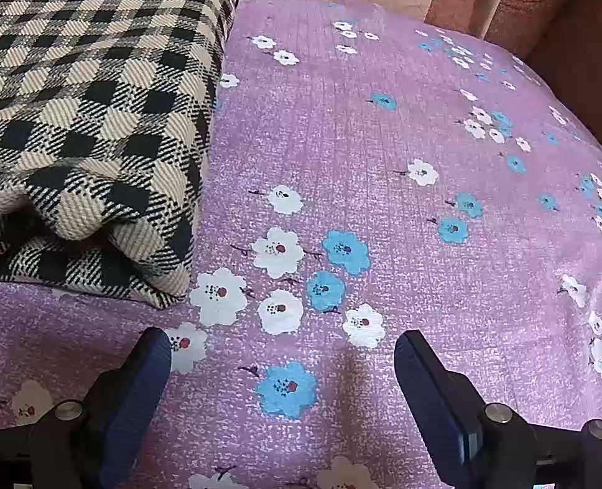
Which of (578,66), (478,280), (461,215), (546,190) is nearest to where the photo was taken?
(478,280)

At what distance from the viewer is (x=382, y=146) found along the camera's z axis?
242mm

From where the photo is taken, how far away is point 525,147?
0.304 metres

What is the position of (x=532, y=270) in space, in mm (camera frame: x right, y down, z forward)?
(138, 17, 196)

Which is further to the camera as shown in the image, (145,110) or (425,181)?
(425,181)

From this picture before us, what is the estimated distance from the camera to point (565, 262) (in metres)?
0.209

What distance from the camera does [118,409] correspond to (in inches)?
2.81

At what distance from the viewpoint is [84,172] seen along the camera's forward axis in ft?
0.328

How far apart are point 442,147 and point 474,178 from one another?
1.35 inches

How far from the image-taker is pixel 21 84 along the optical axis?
127 millimetres

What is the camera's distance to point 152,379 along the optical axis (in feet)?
0.307

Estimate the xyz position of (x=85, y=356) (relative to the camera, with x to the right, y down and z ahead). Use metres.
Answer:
(-0.075, 0.040, 0.115)

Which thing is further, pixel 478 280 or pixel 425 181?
pixel 425 181

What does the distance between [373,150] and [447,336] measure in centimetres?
12.9

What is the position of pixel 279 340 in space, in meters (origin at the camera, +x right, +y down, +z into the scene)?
(-0.008, 0.036, 0.141)

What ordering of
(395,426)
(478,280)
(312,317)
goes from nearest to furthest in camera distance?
(395,426) < (312,317) < (478,280)

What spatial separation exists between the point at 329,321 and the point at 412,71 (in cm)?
29.7

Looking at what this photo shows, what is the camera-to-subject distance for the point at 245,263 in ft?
0.528

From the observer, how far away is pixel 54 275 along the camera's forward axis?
122mm

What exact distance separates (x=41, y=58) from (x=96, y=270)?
0.387 ft

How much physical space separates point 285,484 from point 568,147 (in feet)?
1.392

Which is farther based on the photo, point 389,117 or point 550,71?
point 550,71

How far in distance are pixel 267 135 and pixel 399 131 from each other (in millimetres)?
100
